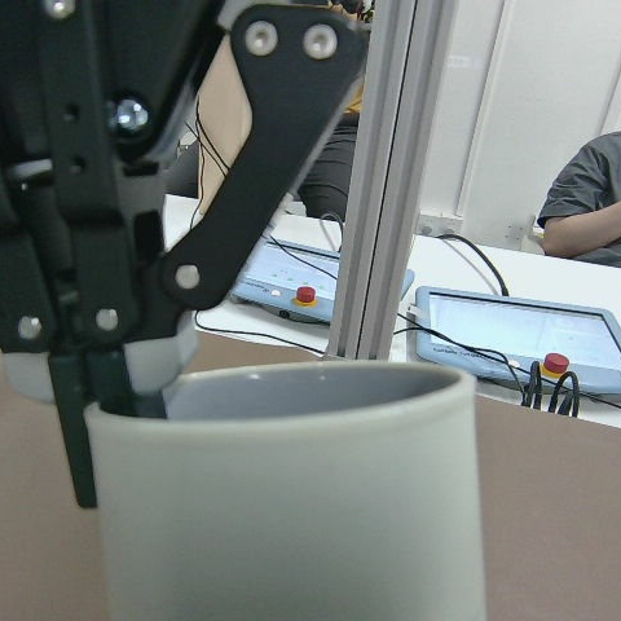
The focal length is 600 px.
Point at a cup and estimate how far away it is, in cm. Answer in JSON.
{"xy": [307, 490], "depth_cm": 11.1}
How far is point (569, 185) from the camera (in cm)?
151.1
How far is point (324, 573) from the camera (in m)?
0.113
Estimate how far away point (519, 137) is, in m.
2.249
